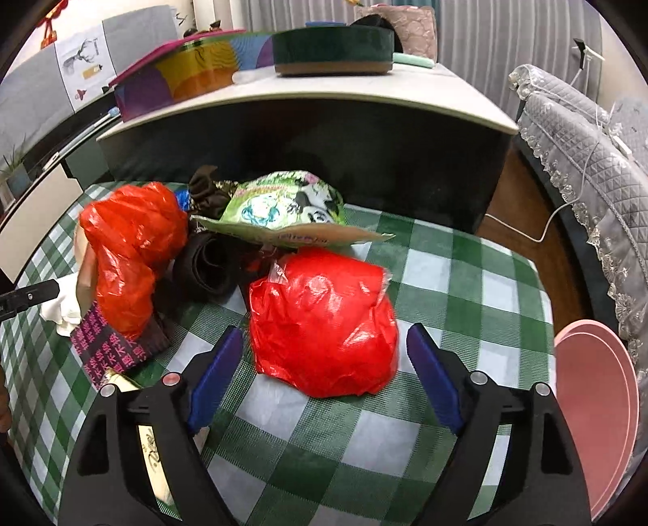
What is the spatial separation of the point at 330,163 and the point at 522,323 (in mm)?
189

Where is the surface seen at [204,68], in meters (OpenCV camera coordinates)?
(-0.136, -0.224, 0.192)

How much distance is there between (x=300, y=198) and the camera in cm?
17.4

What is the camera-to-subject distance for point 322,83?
6.65 inches

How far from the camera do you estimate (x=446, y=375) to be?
0.074 meters

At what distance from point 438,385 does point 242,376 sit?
102mm

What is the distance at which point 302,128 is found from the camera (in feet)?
0.556

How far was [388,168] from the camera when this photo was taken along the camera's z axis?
172mm

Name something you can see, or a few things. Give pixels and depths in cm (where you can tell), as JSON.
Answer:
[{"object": "shiny red plastic wrapper", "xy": [324, 320], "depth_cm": 10.8}, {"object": "pink bin", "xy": [595, 409]}, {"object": "dark roll", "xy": [211, 267], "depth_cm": 14.6}, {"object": "grey sofa", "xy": [587, 142]}, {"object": "green snack packet", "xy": [284, 206], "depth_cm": 16.9}, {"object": "pink-printed black packet", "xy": [109, 344]}]

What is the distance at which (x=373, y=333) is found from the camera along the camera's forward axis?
0.351 feet

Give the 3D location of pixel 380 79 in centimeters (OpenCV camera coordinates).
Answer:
(5.5, -18.1, 18.6)

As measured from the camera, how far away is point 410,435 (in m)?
0.099

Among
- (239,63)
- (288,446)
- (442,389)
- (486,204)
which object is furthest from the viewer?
(239,63)

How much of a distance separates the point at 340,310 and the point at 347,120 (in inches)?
5.10

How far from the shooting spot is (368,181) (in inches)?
7.36

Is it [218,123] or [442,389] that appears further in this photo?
[218,123]

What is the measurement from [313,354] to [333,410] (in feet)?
0.118

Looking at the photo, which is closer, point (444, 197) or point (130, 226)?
point (130, 226)
